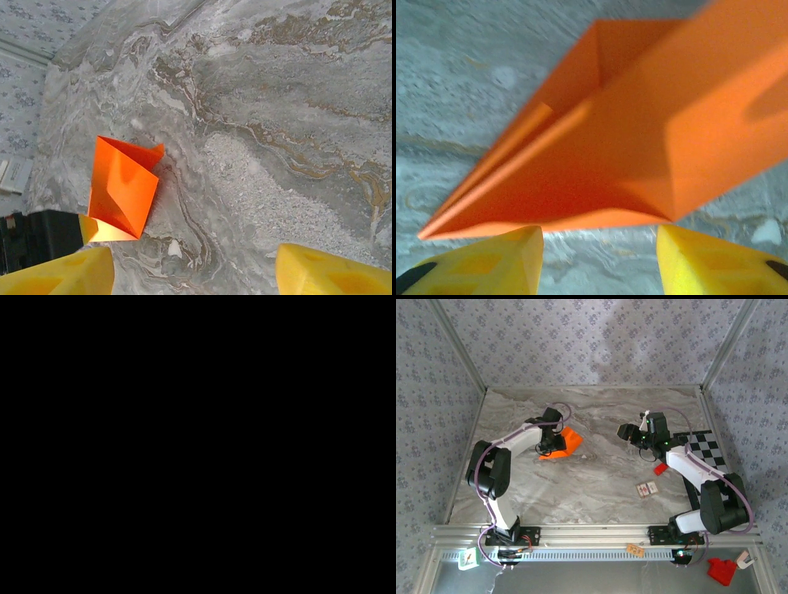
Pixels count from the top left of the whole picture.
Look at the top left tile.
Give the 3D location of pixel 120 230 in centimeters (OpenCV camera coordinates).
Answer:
(-9.2, 10.1, 33.2)

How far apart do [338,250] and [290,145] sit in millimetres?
85

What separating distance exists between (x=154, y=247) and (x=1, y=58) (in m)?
0.671

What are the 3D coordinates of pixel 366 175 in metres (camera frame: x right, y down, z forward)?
(0.115, 0.019, 0.185)

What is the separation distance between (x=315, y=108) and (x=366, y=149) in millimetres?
49

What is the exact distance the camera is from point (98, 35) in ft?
1.740

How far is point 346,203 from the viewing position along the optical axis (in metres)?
0.190

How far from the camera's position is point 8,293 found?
0.206ft

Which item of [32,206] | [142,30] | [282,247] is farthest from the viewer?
[32,206]

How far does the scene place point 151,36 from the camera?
401 millimetres

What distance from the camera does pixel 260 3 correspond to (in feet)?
0.900

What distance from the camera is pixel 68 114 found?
56.6 centimetres

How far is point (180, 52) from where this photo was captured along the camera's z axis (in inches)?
13.66

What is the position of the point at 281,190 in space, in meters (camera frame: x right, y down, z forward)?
(0.070, 0.035, 0.225)

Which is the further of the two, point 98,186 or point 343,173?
point 98,186

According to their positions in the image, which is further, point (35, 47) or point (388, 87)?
point (35, 47)

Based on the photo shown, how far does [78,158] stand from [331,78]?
0.434 meters

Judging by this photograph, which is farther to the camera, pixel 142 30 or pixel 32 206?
pixel 32 206

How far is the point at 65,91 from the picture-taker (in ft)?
1.989

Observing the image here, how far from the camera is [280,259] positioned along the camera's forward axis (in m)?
0.089

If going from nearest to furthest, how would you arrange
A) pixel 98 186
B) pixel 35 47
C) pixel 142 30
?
pixel 98 186, pixel 142 30, pixel 35 47

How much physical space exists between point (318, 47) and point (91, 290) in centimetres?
23.2

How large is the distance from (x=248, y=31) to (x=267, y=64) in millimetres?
47
